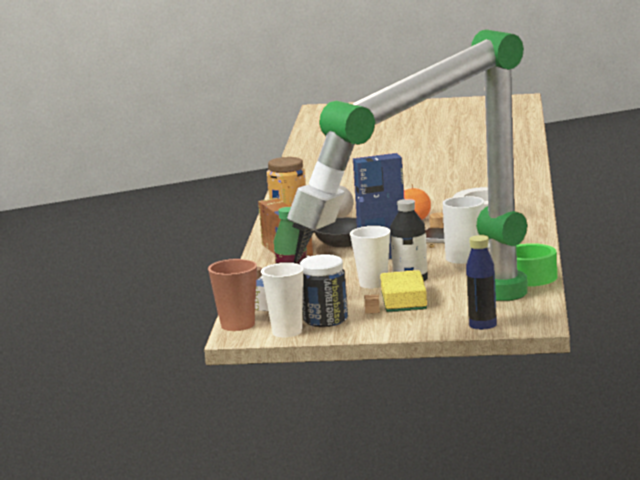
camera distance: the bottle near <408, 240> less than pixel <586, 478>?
yes
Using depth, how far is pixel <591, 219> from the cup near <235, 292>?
roughly 285 cm
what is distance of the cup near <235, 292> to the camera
roughly 312 cm
